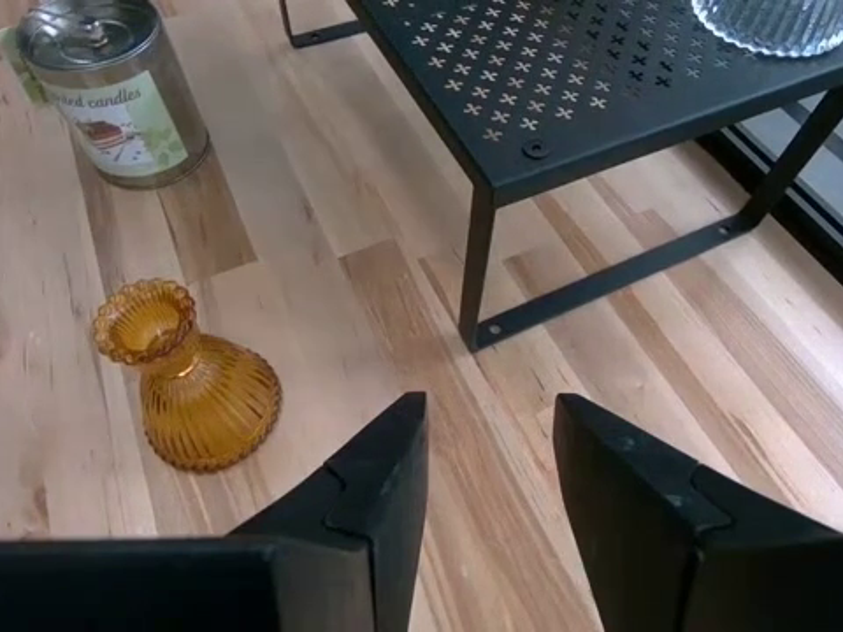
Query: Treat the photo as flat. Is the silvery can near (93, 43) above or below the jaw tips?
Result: above
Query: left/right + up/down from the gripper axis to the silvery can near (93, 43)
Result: left by 20.5cm / up by 8.8cm
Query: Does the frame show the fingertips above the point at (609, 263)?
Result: no
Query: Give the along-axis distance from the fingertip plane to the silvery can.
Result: 24.7cm
